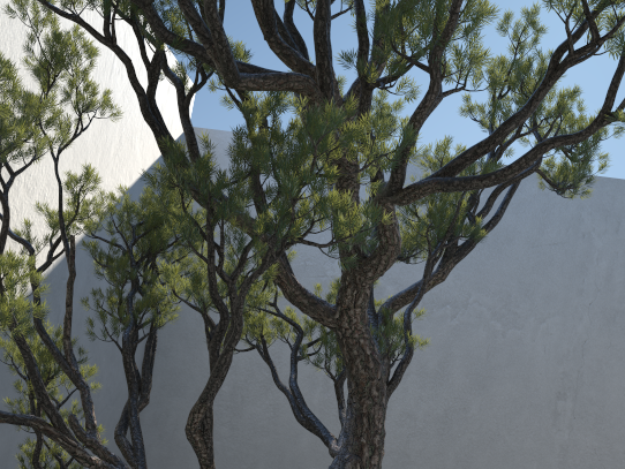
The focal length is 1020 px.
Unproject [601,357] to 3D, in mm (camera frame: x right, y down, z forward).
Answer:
(1616, 691, 5724)

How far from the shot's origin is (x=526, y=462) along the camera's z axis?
5.65 meters

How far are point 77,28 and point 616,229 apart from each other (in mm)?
3553

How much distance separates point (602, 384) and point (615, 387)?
7 centimetres

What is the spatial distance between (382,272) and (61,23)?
2.35 meters

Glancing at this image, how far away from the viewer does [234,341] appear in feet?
8.33

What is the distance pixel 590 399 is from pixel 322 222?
3.79 meters

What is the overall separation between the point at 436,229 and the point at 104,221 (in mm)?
2501

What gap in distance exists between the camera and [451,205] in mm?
3439

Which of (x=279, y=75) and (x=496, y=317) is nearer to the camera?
(x=279, y=75)

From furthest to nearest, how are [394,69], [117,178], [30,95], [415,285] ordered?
[117,178] → [415,285] → [30,95] → [394,69]

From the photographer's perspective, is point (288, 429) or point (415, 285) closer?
point (415, 285)

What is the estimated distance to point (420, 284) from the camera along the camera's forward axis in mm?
3345

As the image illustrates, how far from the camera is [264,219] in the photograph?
2.35m

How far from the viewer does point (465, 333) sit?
231 inches

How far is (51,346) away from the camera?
3142mm

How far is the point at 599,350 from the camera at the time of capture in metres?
5.74

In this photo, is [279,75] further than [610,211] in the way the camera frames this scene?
No

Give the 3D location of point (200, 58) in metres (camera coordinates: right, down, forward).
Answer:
(-0.28, -0.43, 2.63)

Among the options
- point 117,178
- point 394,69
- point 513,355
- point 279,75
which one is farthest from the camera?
point 513,355

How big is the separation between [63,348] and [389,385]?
3.35 feet

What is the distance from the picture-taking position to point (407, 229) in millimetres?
3581

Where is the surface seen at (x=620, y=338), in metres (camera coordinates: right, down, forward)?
(1.72, 0.58, 5.73)
